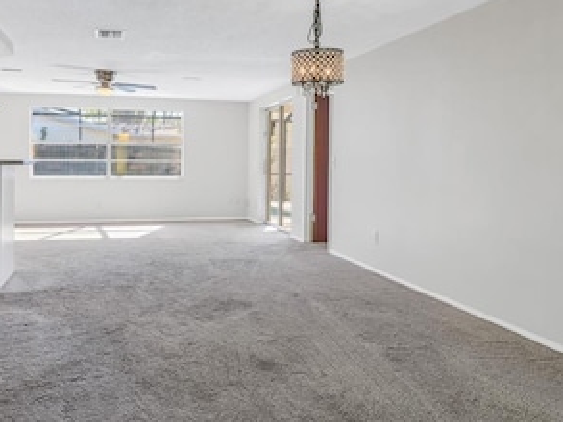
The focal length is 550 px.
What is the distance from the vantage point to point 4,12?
429 centimetres

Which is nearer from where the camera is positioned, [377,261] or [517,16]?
[517,16]

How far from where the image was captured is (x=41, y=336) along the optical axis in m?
3.56

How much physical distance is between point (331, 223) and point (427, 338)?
3.30m

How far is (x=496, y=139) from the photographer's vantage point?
3984 millimetres

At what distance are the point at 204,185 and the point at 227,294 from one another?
5.87m

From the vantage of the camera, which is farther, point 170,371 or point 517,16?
point 517,16

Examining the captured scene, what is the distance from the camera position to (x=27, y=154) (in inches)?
370

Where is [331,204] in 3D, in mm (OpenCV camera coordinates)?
(612, -95, 6910)

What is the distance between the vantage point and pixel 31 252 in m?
6.58

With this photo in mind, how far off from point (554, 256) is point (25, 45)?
5234mm

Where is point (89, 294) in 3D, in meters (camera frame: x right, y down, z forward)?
(-1.66, 0.71, 4.65)

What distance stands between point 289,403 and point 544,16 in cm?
286

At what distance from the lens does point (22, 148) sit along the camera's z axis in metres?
9.34

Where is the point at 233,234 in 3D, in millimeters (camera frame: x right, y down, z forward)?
(-746, 352, 8305)

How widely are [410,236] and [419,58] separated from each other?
1.63 metres

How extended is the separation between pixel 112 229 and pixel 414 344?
6373 millimetres

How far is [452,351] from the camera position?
3437mm

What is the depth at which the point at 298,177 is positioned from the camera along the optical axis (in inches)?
310

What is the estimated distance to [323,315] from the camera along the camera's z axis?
13.7ft

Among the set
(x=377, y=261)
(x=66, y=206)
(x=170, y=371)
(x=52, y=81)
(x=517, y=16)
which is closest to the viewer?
(x=170, y=371)

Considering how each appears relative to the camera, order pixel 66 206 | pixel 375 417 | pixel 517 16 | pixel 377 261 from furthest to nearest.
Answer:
pixel 66 206, pixel 377 261, pixel 517 16, pixel 375 417
